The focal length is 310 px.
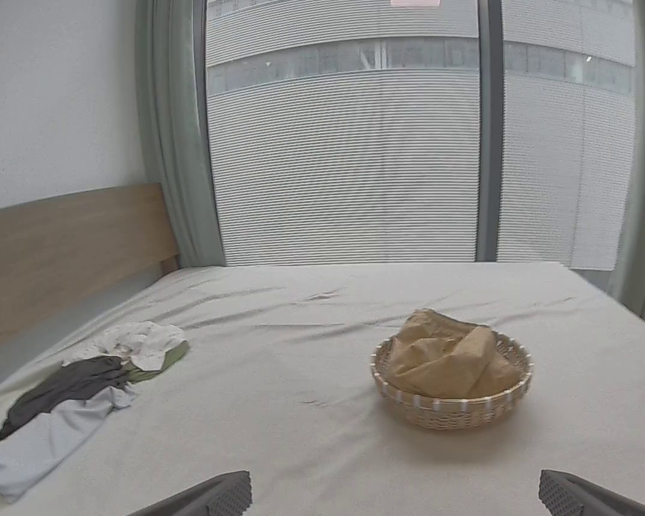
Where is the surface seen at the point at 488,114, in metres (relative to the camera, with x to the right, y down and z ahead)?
(0.688, -0.659, 1.214)

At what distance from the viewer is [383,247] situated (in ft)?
5.046

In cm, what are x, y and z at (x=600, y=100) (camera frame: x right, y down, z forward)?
(120.5, -80.8, 103.8)

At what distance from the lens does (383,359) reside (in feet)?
1.772

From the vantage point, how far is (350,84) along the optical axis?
1.446 m

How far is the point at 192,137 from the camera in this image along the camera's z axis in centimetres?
150.7

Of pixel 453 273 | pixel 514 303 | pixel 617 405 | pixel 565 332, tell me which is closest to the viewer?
pixel 617 405

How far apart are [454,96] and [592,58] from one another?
27.42 inches

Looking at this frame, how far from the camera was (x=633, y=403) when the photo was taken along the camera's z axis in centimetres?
33.0

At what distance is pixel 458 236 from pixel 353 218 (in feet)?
1.732

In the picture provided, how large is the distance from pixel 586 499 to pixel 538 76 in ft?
5.382

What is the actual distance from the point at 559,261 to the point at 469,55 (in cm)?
109.1

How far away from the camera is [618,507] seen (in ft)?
0.119

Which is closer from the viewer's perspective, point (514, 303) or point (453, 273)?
point (514, 303)

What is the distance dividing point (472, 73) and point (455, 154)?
0.410 meters

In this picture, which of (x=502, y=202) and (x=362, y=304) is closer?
(x=362, y=304)

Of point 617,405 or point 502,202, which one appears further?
point 502,202

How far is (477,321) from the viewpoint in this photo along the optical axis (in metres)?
0.723

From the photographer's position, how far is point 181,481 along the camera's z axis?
1.257 ft

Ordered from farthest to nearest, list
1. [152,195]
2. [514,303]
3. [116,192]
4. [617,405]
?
[152,195]
[116,192]
[514,303]
[617,405]

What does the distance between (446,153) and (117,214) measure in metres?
1.521

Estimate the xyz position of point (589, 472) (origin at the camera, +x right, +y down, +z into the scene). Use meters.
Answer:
(0.341, 0.271, 0.246)

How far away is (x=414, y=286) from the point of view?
1.044 meters
